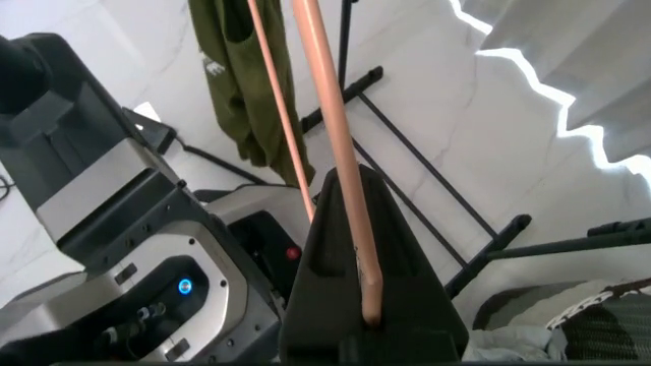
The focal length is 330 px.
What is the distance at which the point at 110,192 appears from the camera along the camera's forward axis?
0.383m

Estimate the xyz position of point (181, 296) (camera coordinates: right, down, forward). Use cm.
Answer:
(-16.3, 13.1, 38.1)

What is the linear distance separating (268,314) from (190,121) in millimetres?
988

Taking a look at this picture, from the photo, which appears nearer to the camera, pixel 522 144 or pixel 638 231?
pixel 638 231

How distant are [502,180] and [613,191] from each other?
1.203ft

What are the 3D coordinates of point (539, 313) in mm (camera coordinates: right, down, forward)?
(433, 258, 642)

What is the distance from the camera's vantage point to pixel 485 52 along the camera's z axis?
4.028 feet

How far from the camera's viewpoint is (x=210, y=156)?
3.745ft

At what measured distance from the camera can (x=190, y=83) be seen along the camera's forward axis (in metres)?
1.225

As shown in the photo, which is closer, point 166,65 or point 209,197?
point 209,197

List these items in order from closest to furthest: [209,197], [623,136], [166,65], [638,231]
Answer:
1. [638,231]
2. [209,197]
3. [623,136]
4. [166,65]

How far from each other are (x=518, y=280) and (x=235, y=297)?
990 millimetres

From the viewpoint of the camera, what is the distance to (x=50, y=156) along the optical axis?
406 millimetres

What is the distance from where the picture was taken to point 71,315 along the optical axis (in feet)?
1.120

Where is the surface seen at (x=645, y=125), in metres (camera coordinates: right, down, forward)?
(0.980, -0.176, 0.975)

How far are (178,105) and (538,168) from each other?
1.298 meters

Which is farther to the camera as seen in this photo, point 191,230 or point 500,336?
point 500,336

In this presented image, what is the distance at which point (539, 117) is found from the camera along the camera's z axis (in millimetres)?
1158

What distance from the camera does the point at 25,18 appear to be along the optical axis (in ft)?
4.392

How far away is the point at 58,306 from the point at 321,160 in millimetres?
871

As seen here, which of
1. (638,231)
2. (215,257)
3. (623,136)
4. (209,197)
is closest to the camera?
(215,257)

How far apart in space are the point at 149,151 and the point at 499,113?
116.6cm

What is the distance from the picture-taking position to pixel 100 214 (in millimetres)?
385
